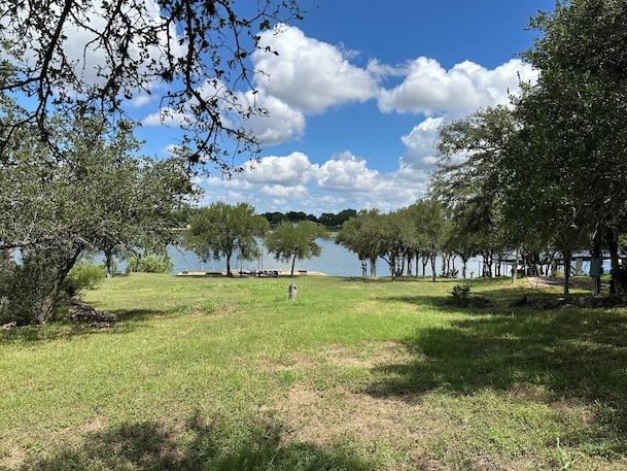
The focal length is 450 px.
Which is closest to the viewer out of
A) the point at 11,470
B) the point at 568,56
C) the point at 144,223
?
the point at 11,470

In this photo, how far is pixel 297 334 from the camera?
11565mm

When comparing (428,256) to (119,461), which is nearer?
(119,461)

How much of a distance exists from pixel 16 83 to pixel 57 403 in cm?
521

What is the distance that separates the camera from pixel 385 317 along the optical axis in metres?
13.9

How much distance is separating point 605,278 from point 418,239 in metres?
16.5

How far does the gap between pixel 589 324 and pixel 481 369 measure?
5583mm

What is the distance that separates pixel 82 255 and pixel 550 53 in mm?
15082

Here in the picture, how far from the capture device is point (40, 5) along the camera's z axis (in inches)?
142

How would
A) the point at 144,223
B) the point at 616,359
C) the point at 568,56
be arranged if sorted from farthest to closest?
the point at 144,223 → the point at 568,56 → the point at 616,359

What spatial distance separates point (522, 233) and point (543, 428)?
33.5 ft

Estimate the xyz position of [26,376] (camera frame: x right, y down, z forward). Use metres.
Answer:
(-5.26, 2.58, 8.32)

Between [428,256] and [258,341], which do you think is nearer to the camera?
[258,341]

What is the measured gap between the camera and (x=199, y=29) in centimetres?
345

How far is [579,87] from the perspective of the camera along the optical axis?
7.78m

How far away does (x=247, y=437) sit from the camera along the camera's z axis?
5.33m

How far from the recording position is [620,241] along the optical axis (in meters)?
28.1

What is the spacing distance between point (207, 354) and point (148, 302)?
43.9ft

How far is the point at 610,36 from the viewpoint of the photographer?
29.4 ft

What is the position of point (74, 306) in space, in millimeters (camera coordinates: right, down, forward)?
(-8921, 2652, 16946)

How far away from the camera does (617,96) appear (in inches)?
278

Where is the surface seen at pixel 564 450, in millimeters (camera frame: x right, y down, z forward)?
(2611, 2236, 4724)

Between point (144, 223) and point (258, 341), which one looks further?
point (144, 223)
